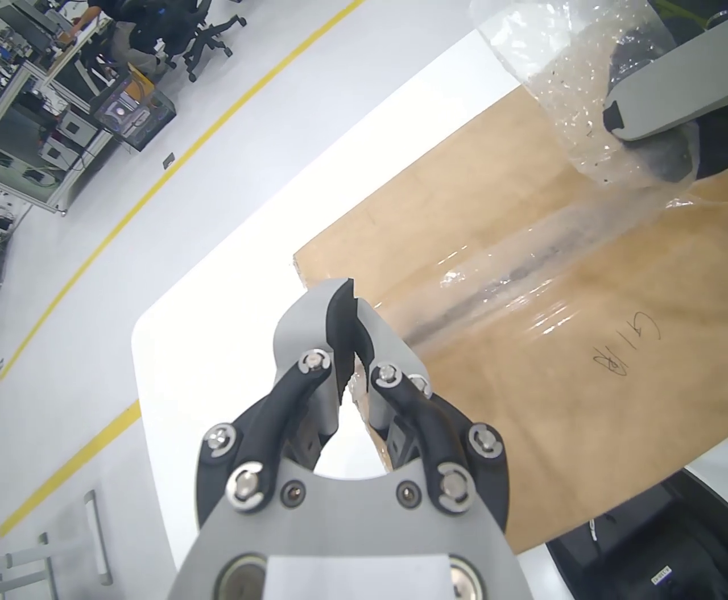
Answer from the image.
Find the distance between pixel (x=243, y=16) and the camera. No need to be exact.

88 in.

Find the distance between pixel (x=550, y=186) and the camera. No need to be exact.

6 in.

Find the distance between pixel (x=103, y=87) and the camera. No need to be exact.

78 in.

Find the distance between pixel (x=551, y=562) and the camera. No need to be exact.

17 in.

